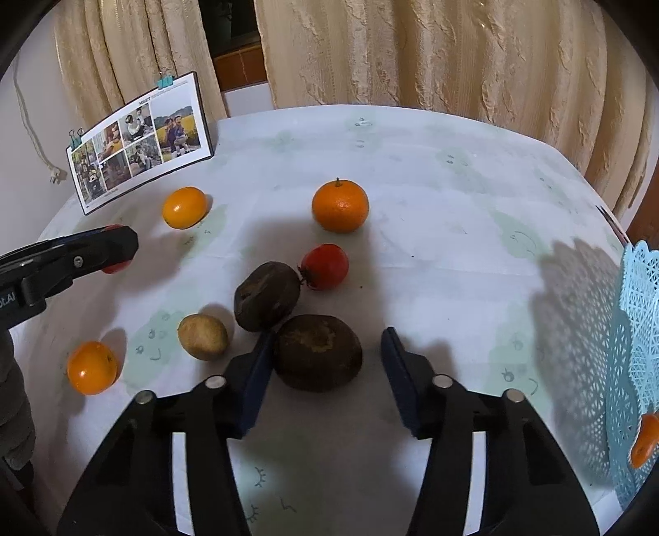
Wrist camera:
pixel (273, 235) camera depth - 18.5 centimetres
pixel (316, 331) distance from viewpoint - 11.0 centimetres
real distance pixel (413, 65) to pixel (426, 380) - 57.6 centimetres
